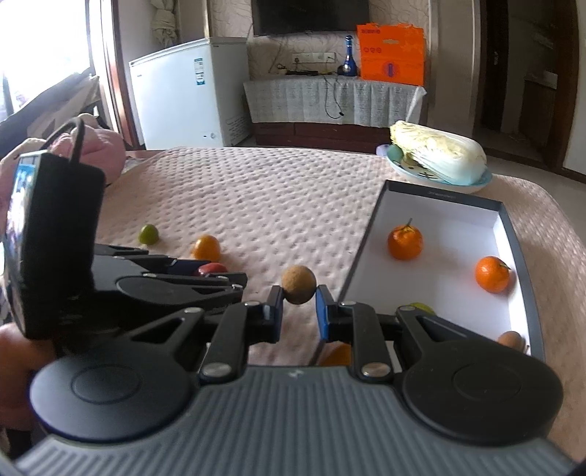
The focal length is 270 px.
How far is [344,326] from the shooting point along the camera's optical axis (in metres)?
0.09

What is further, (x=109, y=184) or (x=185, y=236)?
(x=109, y=184)

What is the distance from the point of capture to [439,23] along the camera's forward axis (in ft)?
4.49

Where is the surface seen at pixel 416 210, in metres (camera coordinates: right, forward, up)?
(0.163, 0.345, 0.020)

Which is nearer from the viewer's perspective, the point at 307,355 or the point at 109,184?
the point at 307,355

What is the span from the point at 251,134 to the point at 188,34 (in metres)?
1.23

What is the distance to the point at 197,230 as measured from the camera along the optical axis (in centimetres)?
35.9

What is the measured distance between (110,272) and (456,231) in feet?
1.21

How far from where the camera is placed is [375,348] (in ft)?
0.21

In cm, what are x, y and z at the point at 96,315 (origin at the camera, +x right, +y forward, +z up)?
(-9.3, 9.6, -4.2)

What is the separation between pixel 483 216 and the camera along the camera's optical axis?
1.025 ft

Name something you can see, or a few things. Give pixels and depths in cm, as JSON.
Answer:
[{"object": "small round brown fruit", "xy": [299, 283], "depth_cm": 14.1}, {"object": "grey box", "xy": [513, 234], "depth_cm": 24.1}]

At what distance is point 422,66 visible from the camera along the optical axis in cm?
131.5

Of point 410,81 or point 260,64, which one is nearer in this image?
point 410,81

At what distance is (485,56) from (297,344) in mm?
2314

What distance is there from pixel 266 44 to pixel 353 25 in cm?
74.4

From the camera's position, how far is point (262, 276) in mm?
283

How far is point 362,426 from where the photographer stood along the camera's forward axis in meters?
0.04
